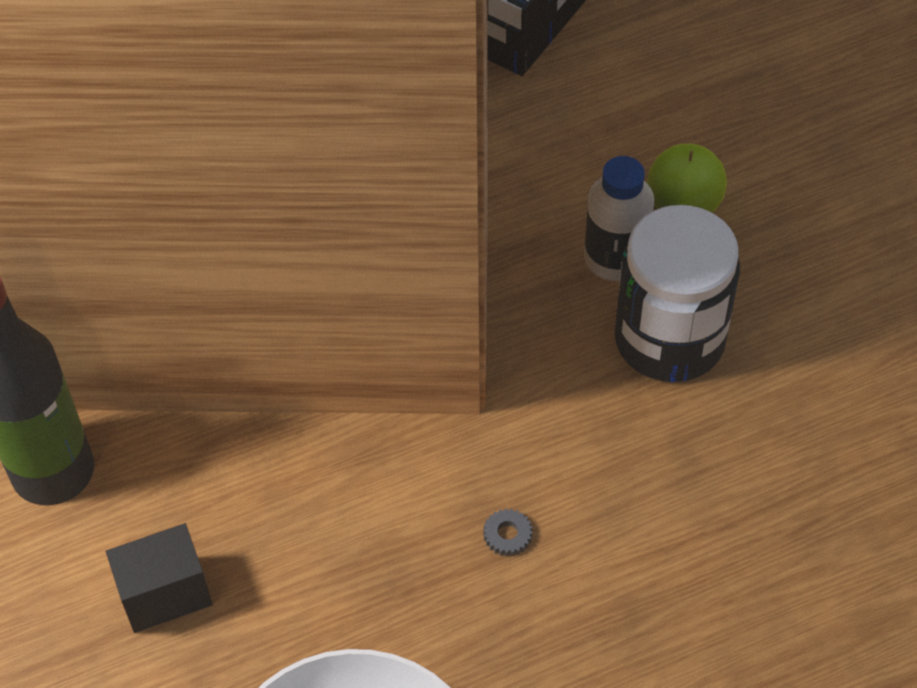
Guess how far the jar at (676, 293) is from the lens.
a) 8.6 feet
b) 4.1 feet
b

What's the distance to the block at (159, 578) from the camera position?
a) 1.7 feet
b) 6.0 feet
c) 3.9 feet
d) 2.6 feet
c

distance the gear at (504, 543) and the block at (159, 578)
a) 2.5 feet
b) 0.8 feet
c) 1.1 feet
d) 1.7 feet
b

How far is pixel (491, 144) away from the bottle at (614, 214)?
a) 0.6 feet
b) 0.8 feet
a

Please report the distance between the lens and pixel (406, 170).
a) 3.6 feet
b) 1.7 feet
a

Of the bottle at (614, 214) and pixel (278, 170), which is a longer way from the camera?
a) pixel (278, 170)
b) the bottle at (614, 214)
b

From where this photo was taken, how far away is the gear at (504, 543)?
a) 2.4 feet
b) 7.3 feet
c) 12.7 feet
d) 4.1 feet
d

Along the viewing direction, how far away is pixel (26, 199)?
a) 1.9 feet
b) 3.7 feet
b

